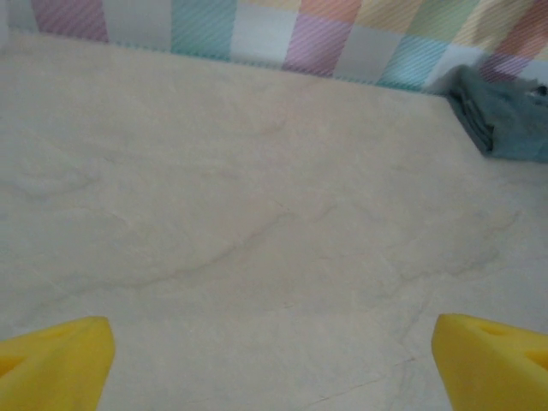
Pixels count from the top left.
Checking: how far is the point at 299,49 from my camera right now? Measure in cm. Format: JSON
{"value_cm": 51.9}
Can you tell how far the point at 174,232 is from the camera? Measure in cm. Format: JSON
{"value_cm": 32.4}
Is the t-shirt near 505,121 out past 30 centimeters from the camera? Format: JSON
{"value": true}
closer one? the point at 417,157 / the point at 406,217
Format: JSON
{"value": "point at 406,217"}
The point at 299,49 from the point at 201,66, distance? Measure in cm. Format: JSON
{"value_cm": 15.5}
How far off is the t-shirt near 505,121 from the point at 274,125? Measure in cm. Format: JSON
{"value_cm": 36.4}
